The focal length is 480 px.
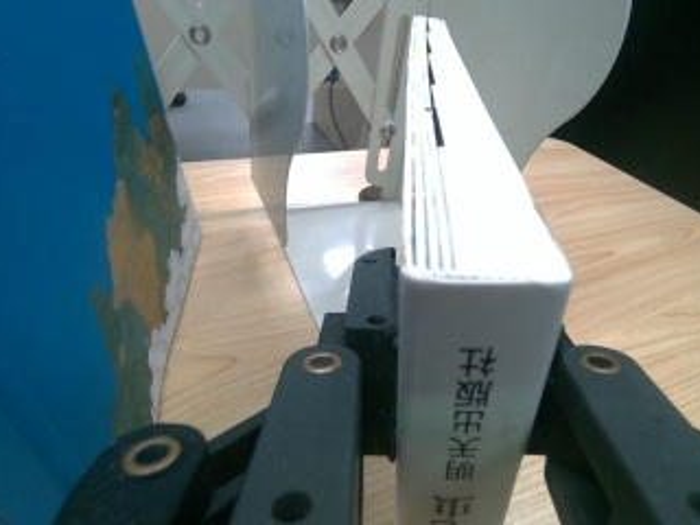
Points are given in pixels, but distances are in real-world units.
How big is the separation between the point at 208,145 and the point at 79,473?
1.748 m

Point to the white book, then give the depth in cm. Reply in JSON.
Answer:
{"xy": [480, 318], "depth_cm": 5.6}

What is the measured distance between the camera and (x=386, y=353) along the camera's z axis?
80 mm

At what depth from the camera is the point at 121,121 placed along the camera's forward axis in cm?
17.3

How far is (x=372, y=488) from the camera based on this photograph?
0.159 metres

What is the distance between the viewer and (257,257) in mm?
258

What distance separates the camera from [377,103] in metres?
0.280

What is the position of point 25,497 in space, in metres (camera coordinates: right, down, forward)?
(-0.069, 0.050, 0.105)

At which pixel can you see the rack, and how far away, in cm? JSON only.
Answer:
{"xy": [274, 130], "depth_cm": 21.7}

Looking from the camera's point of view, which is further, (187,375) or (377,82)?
(377,82)

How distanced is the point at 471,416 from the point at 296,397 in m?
0.025

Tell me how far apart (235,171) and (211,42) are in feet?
0.357

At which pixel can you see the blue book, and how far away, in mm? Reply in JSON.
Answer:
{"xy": [20, 272], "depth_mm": 104}

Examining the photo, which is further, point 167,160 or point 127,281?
point 167,160

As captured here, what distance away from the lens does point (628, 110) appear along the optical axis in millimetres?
1087

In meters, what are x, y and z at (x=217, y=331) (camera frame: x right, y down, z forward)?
(-0.057, 0.030, 0.211)

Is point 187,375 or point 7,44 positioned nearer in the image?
point 7,44

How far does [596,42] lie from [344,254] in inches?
6.20

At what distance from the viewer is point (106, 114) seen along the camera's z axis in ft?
0.527

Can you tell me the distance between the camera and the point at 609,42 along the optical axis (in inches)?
5.92
